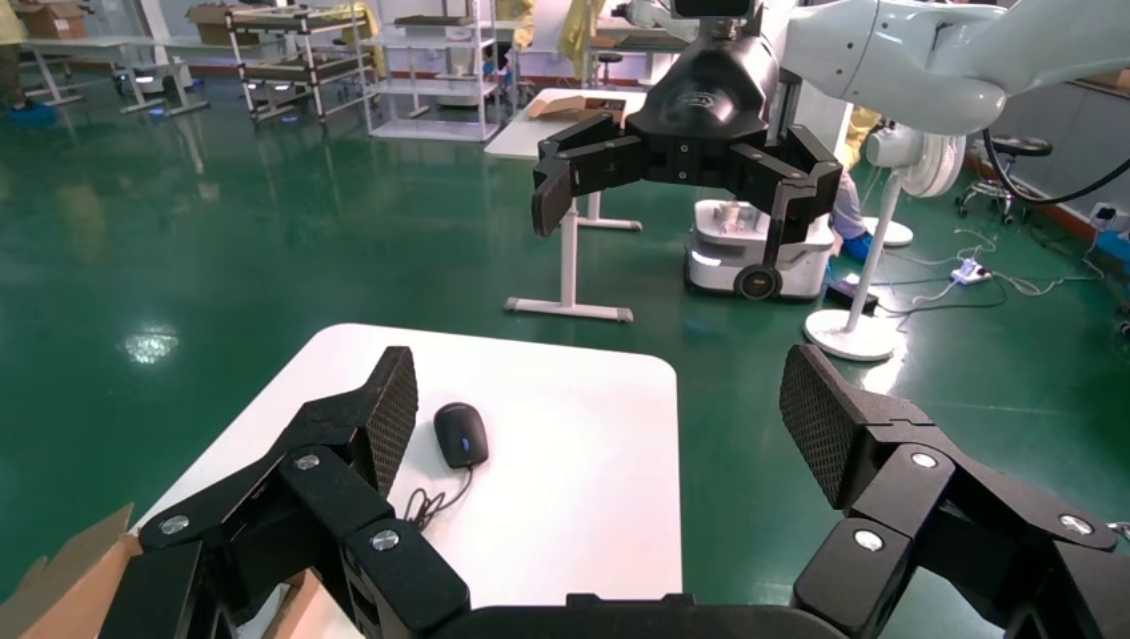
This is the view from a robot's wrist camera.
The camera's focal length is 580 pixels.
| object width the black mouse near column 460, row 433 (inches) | 2 |
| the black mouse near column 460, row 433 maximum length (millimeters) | 80 |
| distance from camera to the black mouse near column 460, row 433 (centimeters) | 70 |
